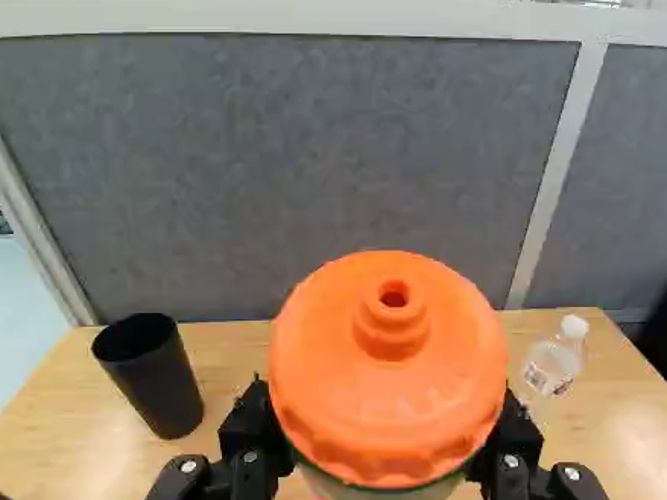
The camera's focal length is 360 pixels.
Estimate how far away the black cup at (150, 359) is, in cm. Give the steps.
Real size ≈ 17.1 cm
Edge pixels: (120, 321), (199, 422)
Size in the image = √((199 − 120)² + (422 − 321)²) = 128 px
Distance = focal length × real size / size in the image = 360 × 17.1 / 128 = 48.1 cm
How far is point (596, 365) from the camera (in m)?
0.637
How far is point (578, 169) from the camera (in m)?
0.612
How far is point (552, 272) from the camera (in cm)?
74.2
